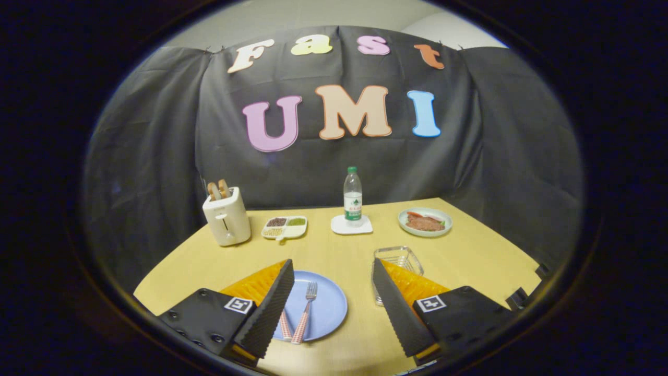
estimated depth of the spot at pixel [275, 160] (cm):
74.0
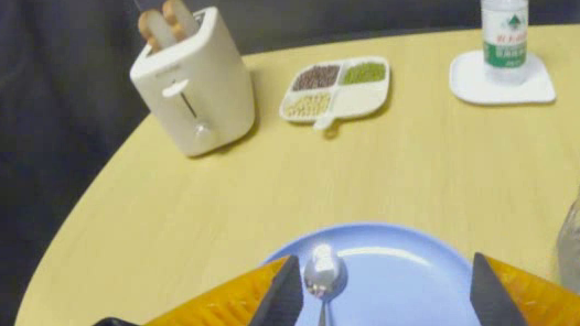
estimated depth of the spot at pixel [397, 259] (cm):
29.8
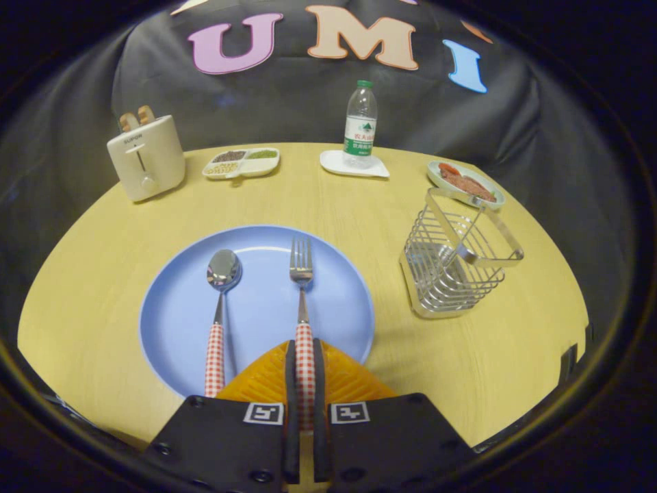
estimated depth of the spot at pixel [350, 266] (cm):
21.3
